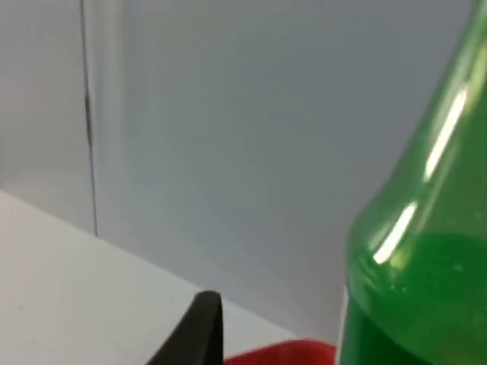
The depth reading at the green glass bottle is 25.6 centimetres.
